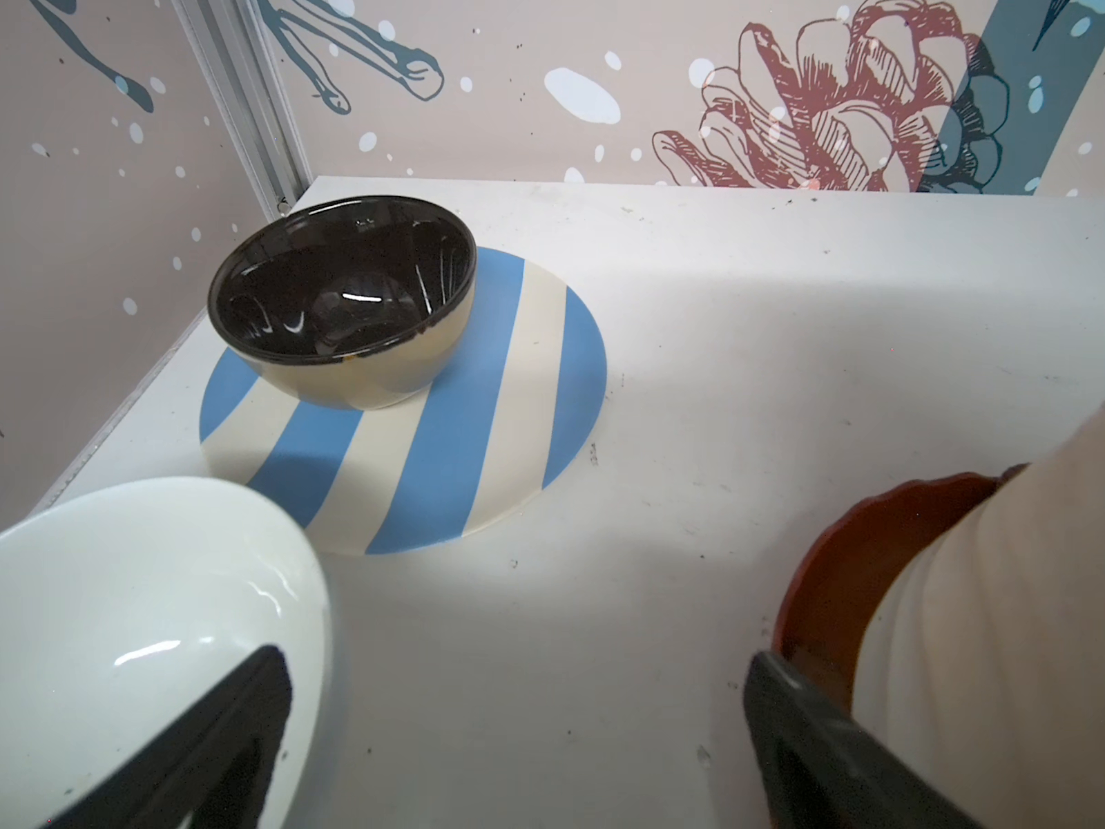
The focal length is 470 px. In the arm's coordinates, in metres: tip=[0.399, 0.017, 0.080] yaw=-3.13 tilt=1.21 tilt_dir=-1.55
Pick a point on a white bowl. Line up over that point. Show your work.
White bowl: pixel (80, 611)
Spot straight below the gripper: (525, 736)
Offset right in the picture ≈ -0.124 m
Offset up in the picture ≈ 0.020 m
Picture right, in the arm's axes = (cos(yaw), sin(yaw)) = (cos(-3.13), sin(-3.13)) = (-1.000, -0.012)
Picture up, in the arm's axes = (-sin(yaw), cos(yaw)) = (0.012, -1.000)
Move = offset right * picture right + offset up * picture up = -0.124 * (-1.000, -0.012) + 0.020 * (0.012, -1.000) = (0.124, -0.019) m
Goal = tip + move = (0.399, 0.017) + (0.124, -0.019) = (0.523, -0.002) m
Distance to move = sqrt(0.124^2 + (-0.019)^2) = 0.125 m
Lined up before moving (within 0.02 m)? 0.125 >= 0.02, so no
